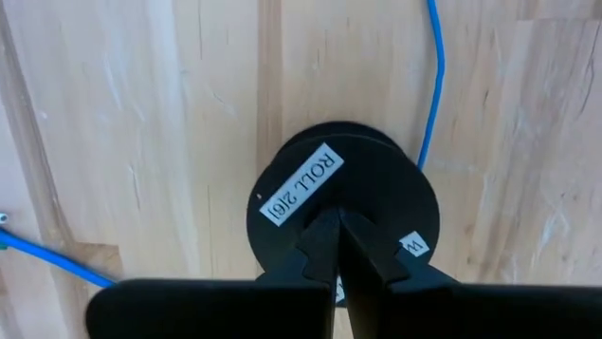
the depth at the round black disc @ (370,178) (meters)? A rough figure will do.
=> approx. 0.10 m
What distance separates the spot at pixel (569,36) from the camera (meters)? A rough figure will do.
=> approx. 0.12 m
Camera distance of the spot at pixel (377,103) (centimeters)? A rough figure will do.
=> approx. 13 cm
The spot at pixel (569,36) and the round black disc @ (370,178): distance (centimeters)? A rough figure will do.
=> approx. 10 cm
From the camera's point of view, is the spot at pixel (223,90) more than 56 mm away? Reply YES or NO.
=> YES
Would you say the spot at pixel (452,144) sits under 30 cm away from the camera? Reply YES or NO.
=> YES
